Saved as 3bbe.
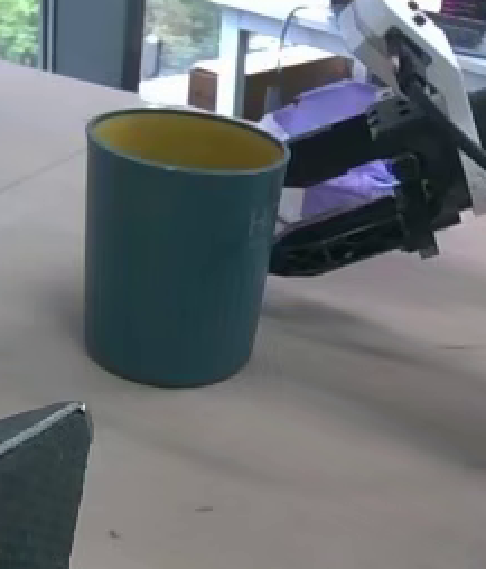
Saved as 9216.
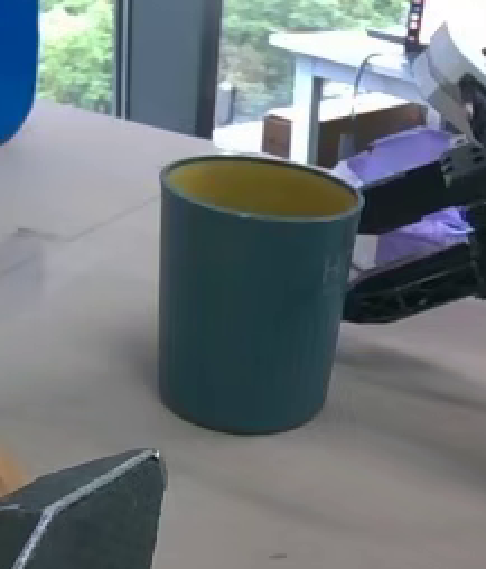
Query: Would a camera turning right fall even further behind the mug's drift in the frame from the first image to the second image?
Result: No.
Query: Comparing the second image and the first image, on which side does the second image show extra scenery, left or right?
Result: Left.
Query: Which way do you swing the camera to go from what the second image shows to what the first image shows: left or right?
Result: Right.
